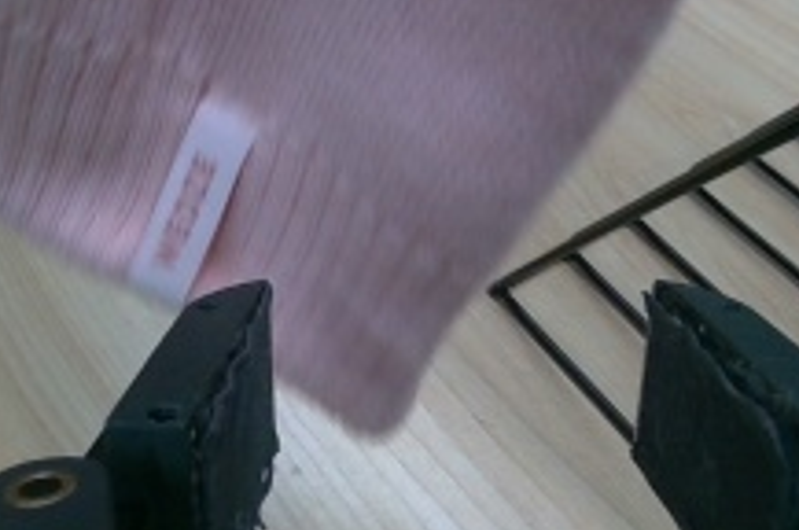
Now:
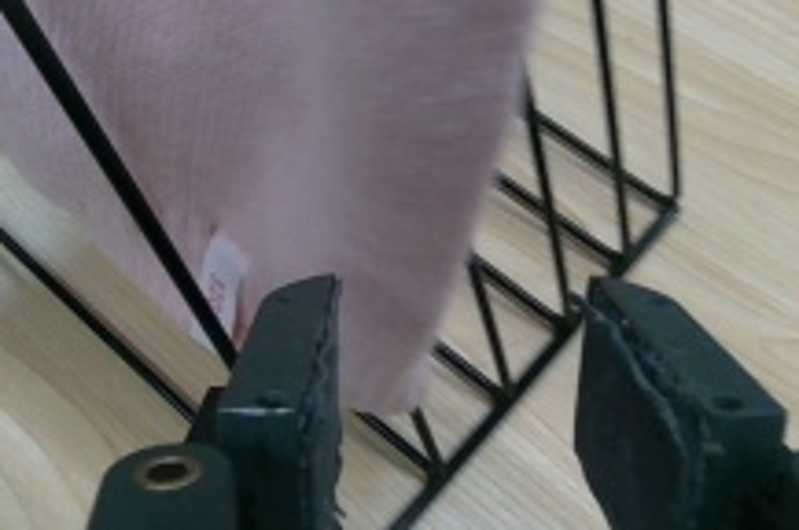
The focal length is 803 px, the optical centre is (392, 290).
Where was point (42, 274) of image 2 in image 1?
[615, 417]
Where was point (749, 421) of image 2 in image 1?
on the gripper
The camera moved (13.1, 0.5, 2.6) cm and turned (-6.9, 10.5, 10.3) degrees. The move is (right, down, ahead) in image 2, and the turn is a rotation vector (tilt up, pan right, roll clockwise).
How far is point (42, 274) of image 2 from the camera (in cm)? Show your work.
Same point in image 1: (615, 417)
Lens distortion: small
With the camera's turn undone = (615, 417) rotated by (6.9, -10.5, -10.3) degrees = (471, 290)
Shift in x = 471 − 42 = 429 px
Pixels from centre = 471 − 392 = 79 px
Depth = (focal length × move right − pixels from centre × move ahead) / shift = (803 × 13.1 − 79 × 2.6) / 429 = (10519.3 − 205.4) / 429 = 10313.9 / 429 = 24.0 cm
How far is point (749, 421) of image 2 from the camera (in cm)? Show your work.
Same point in image 1: it moves with the camera, so can't triangulate
Depth by eye ≈ 7.4 cm
